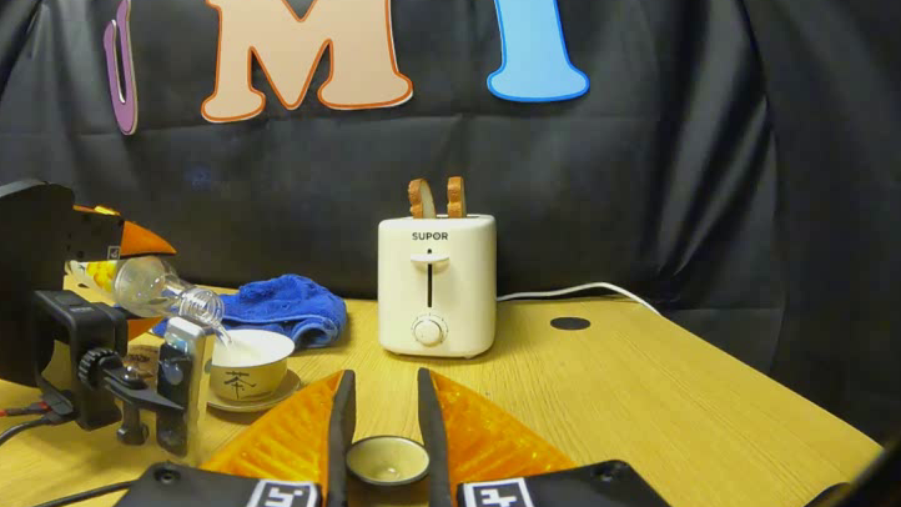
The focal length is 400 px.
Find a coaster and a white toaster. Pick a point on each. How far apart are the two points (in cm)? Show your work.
Coaster: at (216, 401), depth ≈ 26.1 cm
White toaster: at (437, 251), depth ≈ 39.2 cm
Offset in the image plane ≈ 22.7 cm
Depth offset = 39.2 - 26.1 = 13.1 cm
Distance = √(offset in the image plane² + depth offset²) = √(22.7² + 13.1²) = 26.2 cm
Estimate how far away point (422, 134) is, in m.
0.616
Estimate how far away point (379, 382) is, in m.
0.349
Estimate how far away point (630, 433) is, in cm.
20.6
